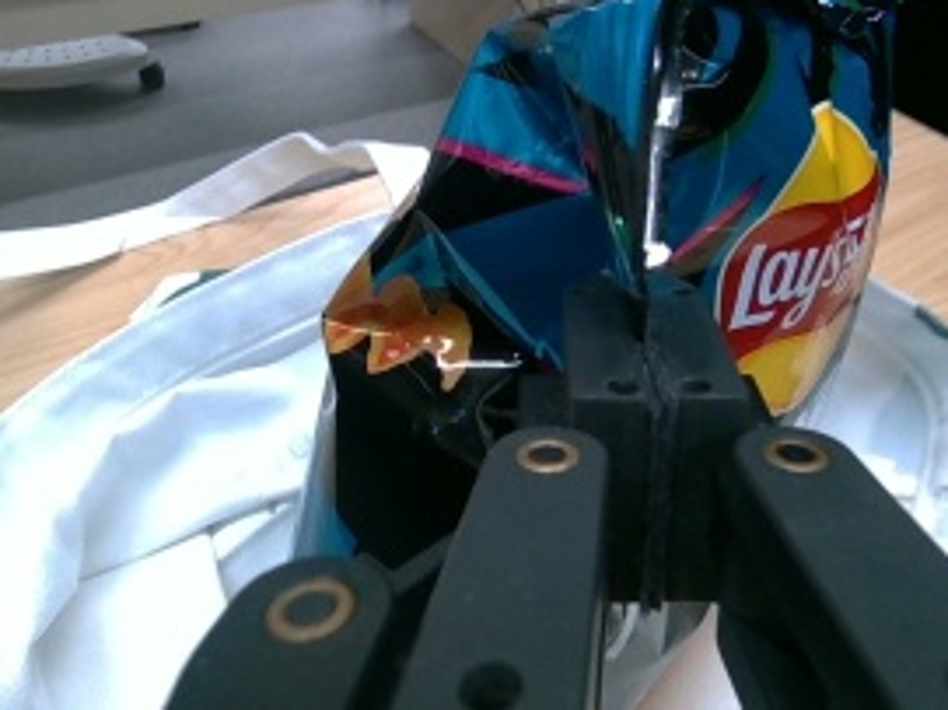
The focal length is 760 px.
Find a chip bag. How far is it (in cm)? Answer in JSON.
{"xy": [715, 166], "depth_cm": 11.7}
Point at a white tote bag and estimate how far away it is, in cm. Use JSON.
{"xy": [78, 536], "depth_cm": 21.6}
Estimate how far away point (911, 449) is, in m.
0.235
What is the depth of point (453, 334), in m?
0.129
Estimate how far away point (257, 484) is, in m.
0.259
